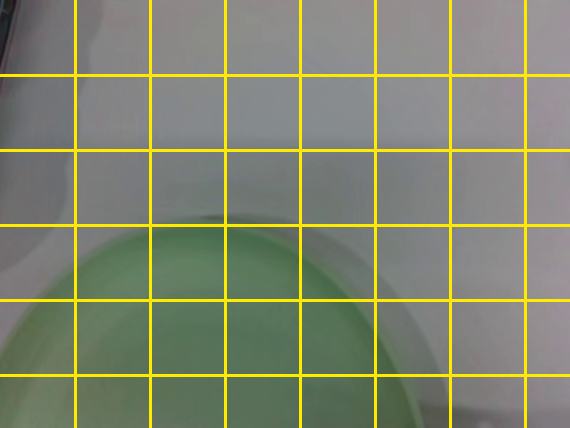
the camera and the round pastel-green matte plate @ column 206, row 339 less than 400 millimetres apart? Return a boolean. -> true
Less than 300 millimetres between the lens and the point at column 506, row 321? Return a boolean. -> true
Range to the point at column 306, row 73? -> about 259 millimetres
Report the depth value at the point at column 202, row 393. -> about 228 millimetres
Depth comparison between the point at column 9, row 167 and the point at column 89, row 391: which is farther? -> the point at column 9, row 167
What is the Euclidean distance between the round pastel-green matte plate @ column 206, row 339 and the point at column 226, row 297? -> about 20 millimetres
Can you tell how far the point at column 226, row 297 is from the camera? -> about 234 millimetres
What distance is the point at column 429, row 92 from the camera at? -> about 234 millimetres
